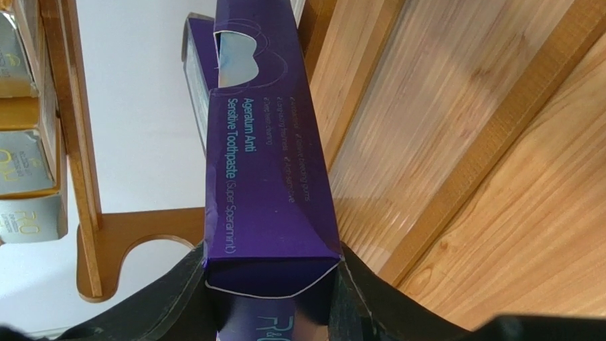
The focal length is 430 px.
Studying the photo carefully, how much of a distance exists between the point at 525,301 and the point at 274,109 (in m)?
0.240

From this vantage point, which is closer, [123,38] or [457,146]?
[457,146]

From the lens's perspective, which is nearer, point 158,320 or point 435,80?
point 158,320

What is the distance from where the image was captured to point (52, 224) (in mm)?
235

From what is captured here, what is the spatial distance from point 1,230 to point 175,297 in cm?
19.6

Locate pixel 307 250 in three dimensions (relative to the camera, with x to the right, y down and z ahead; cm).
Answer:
(0.1, 2.1, 11.2)

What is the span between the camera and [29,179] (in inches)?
7.97

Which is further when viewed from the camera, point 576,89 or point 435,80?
point 435,80

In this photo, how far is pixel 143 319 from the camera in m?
0.075

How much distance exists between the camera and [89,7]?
46.6 centimetres

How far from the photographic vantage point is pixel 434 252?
1.252 ft

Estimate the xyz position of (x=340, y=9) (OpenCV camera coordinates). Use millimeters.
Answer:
(41, -181, 502)

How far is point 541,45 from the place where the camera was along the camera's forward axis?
0.275 metres

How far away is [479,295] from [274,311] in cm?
26.4

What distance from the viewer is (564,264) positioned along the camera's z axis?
26.8cm

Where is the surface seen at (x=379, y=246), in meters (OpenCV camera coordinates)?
(0.077, 0.078, 0.443)

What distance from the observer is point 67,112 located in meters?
0.263

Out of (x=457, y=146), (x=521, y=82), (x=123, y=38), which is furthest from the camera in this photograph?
(x=123, y=38)

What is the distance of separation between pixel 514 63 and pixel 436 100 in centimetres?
7.9

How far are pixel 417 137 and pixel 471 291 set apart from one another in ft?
0.453

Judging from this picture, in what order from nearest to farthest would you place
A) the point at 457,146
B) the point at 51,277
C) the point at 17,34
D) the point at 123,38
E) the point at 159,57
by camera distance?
the point at 17,34
the point at 457,146
the point at 123,38
the point at 159,57
the point at 51,277

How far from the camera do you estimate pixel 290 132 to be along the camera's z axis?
0.146m

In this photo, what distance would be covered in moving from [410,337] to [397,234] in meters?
0.363
